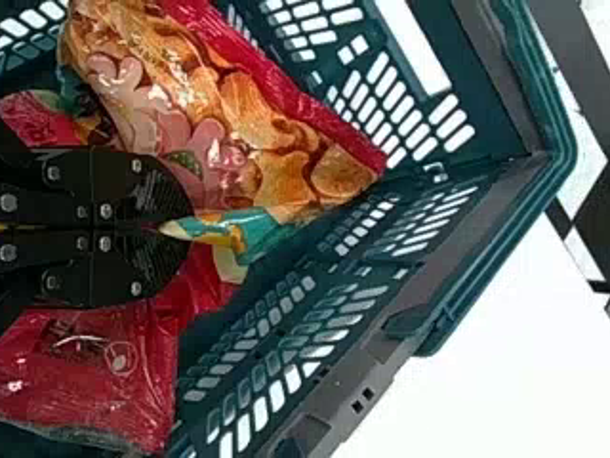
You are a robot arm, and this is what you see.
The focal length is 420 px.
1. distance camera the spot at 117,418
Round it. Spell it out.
Twenty-one centimetres.
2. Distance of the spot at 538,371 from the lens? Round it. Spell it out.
Forty centimetres.
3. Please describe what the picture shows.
The picture shows a black gripper reaching into a dark green perforated plastic basket that contains shiny, colorful plastic packages.
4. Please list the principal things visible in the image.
Black gripper, dark green basket, shiny plastic packages
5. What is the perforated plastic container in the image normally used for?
Holding and carrying items
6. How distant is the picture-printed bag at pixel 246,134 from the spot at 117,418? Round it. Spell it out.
Sixteen centimetres.
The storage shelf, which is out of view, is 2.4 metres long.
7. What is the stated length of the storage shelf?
The storage shelf is stated to be 2.4 metres long.
